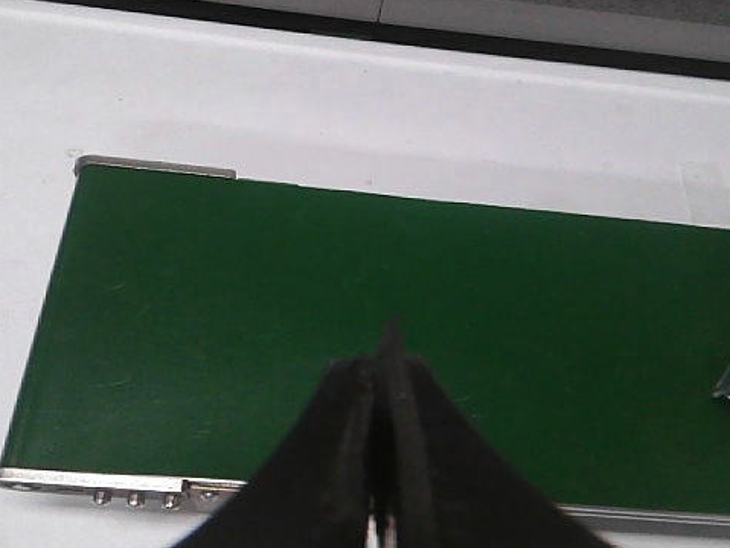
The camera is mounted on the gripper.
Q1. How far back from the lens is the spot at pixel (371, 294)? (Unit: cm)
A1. 36.5 cm.

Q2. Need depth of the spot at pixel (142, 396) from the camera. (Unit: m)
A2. I'd say 0.333 m.

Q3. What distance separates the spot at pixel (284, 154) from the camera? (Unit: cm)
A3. It's roughly 47.2 cm from the lens.

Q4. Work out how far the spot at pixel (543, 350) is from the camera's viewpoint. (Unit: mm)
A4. The camera is 362 mm from the spot at pixel (543, 350).

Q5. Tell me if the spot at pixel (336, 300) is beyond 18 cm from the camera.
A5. Yes

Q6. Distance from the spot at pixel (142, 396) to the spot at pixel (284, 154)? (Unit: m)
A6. About 0.196 m.

